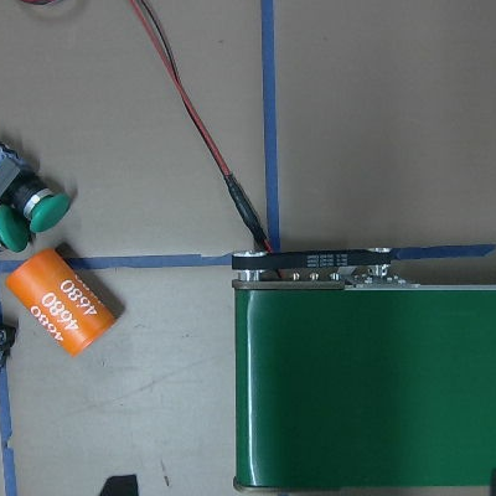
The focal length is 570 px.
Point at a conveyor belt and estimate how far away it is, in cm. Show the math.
Location: (447, 382)
Opposite edges: (445, 287), (445, 485)
Span in pixels = 485 - 287 = 198 px
Real span ≈ 15.0 cm
Distance = focal length × real span / span in pixels = 570 × 15.0 / 198 = 43.2 cm
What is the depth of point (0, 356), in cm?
48.2
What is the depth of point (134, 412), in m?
0.502
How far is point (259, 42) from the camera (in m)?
0.472
